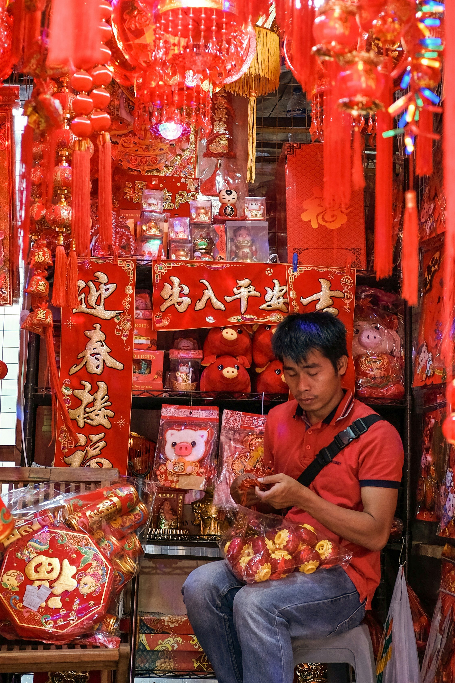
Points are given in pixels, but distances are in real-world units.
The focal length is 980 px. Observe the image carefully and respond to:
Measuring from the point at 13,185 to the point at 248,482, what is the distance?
1274mm

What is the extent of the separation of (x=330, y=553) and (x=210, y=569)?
0.48 metres

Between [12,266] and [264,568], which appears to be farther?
[12,266]

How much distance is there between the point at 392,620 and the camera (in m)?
3.43

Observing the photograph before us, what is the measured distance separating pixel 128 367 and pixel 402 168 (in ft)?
4.73

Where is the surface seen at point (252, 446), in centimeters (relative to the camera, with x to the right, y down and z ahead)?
(10, 41, 389)

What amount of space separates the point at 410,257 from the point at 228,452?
241 centimetres

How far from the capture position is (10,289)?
3594 mm

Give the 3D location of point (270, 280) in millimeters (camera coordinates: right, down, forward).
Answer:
(173, -246, 3941)

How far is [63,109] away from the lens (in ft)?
7.46

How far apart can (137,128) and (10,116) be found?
762 mm

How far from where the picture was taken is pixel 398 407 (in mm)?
3942

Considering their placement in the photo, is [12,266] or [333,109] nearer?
[333,109]

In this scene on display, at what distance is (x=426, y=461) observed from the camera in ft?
12.3

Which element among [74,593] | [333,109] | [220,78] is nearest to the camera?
[333,109]

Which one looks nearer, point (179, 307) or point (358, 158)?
point (358, 158)

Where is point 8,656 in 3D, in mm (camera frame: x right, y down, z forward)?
(-588, 844, 2699)

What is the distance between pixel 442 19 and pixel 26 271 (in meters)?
2.09

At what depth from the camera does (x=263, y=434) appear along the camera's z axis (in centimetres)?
396

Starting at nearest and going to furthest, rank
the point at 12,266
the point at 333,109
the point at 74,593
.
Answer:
the point at 333,109
the point at 74,593
the point at 12,266

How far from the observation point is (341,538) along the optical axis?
2924mm

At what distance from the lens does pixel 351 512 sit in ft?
9.43

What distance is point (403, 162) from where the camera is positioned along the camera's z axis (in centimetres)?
405
